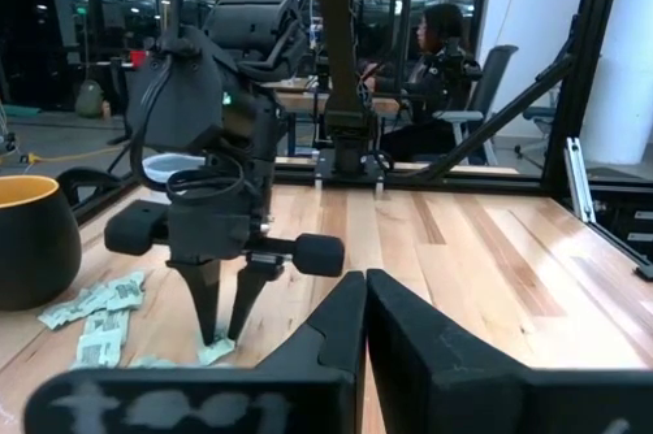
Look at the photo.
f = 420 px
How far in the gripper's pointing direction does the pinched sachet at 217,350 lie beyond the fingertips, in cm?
19.4 centimeters

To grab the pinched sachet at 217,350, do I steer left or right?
left

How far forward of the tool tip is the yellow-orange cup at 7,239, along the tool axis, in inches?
8.9 inches

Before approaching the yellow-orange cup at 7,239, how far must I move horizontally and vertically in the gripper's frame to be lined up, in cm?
left: 28.4 centimeters, down: 8.4 centimeters

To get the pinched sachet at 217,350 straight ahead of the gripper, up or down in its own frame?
down

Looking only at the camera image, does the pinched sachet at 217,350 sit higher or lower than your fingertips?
lower

